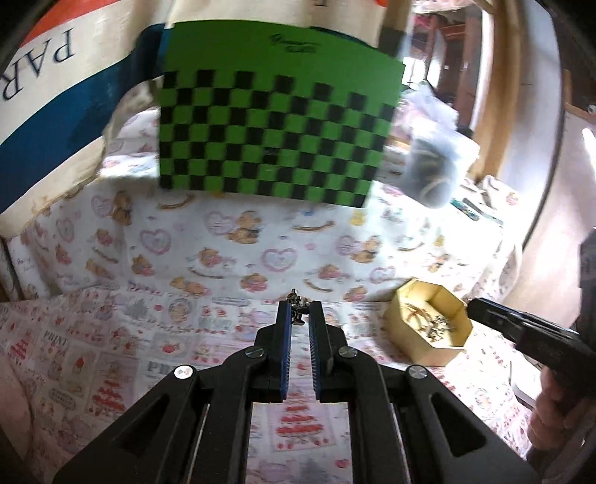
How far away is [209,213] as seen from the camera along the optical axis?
19.7 centimetres

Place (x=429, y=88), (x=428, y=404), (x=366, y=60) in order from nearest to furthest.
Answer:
(x=428, y=404) → (x=366, y=60) → (x=429, y=88)

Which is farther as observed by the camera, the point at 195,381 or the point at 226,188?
the point at 226,188

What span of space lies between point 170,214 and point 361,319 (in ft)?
0.82

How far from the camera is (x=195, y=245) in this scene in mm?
214

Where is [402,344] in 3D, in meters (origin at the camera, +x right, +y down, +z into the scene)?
(0.128, 0.115, 0.237)

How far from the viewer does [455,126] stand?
359 millimetres

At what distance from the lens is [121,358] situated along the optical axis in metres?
0.15

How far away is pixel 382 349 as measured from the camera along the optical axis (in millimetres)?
238

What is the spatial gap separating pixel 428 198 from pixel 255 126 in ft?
0.73

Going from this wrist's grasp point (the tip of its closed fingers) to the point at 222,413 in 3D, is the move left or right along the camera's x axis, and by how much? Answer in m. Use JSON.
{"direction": "left", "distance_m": 0.020}

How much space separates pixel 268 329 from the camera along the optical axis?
9.8 cm

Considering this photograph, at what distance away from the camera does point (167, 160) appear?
5.61 inches

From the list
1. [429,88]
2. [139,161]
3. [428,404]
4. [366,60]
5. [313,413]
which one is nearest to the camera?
[428,404]

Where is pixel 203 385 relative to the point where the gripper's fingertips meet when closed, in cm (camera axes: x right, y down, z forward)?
(-3.2, 1.3, -6.6)

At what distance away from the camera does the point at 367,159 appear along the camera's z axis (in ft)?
0.54

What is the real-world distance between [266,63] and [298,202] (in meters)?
0.12

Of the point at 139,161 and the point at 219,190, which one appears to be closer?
the point at 219,190

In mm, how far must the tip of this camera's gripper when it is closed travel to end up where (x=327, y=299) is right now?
169

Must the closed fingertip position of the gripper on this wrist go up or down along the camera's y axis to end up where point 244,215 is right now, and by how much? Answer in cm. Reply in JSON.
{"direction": "up", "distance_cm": 6.5}

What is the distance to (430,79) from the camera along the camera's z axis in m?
0.68

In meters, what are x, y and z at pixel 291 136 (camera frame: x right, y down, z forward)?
(-0.004, -0.079, 0.148)

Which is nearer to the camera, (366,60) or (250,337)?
(366,60)

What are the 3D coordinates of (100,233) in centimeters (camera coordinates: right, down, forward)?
(-21.7, -1.6, 18.5)

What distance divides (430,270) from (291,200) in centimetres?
23.4

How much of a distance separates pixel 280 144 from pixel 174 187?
0.290 ft

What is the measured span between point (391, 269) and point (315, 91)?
0.742ft
